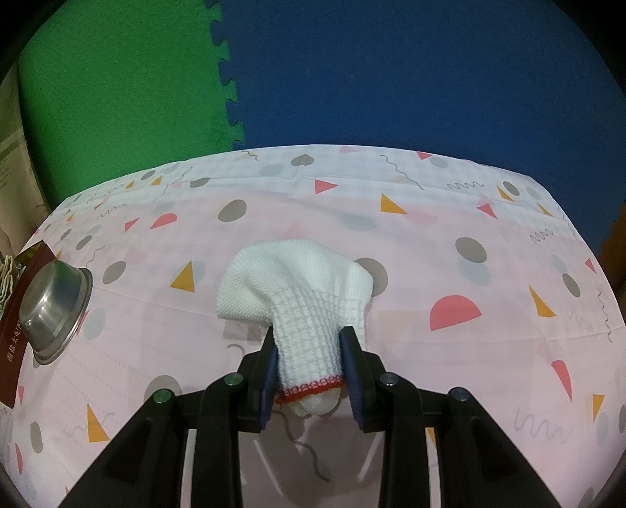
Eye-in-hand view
**Question:** Work out how far the surface at (377, 324) is from the camera's viewpoint.
[A] 259 millimetres [B] 493 millimetres [C] 136 millimetres
**Answer:** C

**Question:** Tell me if the surface at (311, 217) is beyond 300 millimetres from the camera.
[A] No [B] Yes
**Answer:** A

**Question:** What's the depth to the surface at (435, 369)?
[A] 113 millimetres [B] 407 millimetres [C] 59 millimetres [D] 214 millimetres
**Answer:** A

